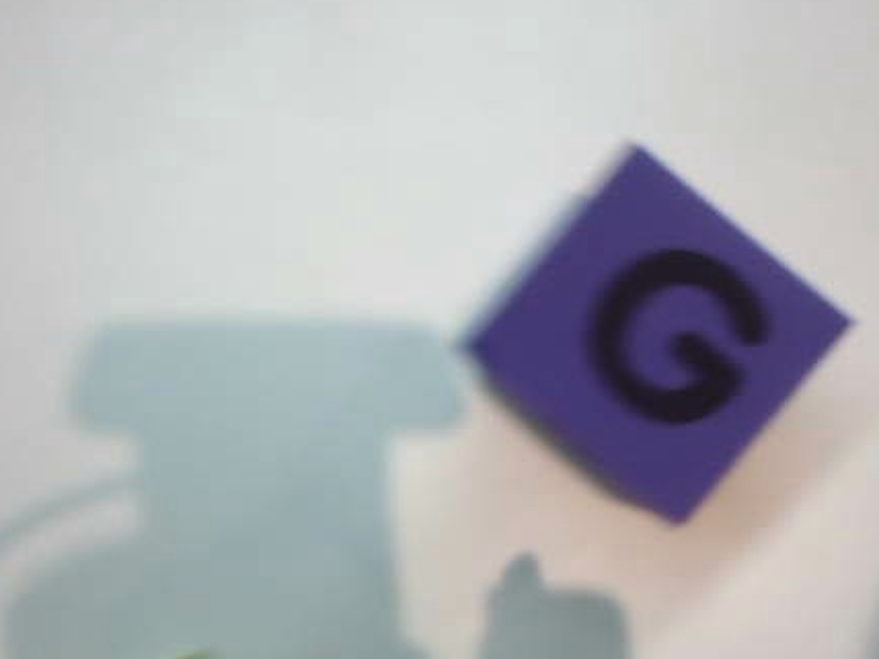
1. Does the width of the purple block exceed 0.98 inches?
Yep.
